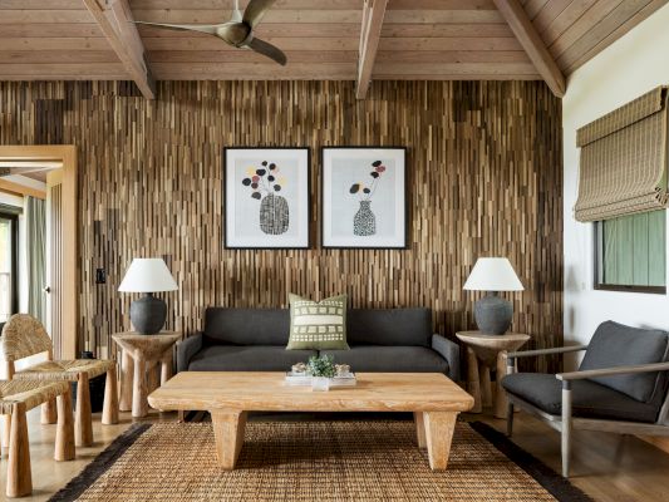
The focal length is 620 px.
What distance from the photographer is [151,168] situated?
17.3ft

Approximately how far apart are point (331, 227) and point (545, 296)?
1.93 m

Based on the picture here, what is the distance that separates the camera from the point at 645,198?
388cm

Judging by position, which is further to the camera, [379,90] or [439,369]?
[379,90]

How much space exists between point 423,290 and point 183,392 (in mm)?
2586

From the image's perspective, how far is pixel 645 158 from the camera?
156 inches

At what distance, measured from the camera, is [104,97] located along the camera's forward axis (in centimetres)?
529

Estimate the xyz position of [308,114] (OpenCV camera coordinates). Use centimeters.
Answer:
(-23, -118, 531)

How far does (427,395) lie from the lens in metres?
3.27

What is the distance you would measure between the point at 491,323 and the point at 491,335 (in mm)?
98

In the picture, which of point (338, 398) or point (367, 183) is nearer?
point (338, 398)

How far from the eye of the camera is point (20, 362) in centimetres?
781

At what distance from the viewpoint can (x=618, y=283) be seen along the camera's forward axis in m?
4.50

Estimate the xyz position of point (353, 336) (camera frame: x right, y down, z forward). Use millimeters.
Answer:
(153, 702, 5022)

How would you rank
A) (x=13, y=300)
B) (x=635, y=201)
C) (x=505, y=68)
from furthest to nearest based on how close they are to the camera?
(x=13, y=300) > (x=505, y=68) > (x=635, y=201)

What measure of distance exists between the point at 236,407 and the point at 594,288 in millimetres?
3047

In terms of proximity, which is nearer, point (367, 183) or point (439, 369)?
point (439, 369)

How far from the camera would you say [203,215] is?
17.3 ft

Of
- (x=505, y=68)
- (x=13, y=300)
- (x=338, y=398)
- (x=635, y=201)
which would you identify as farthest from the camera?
(x=13, y=300)

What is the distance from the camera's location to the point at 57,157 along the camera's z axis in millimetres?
5235

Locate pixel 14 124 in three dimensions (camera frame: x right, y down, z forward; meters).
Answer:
(-2.76, -1.09, 5.27)

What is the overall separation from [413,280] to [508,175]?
1.23 meters

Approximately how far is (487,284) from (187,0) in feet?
10.3
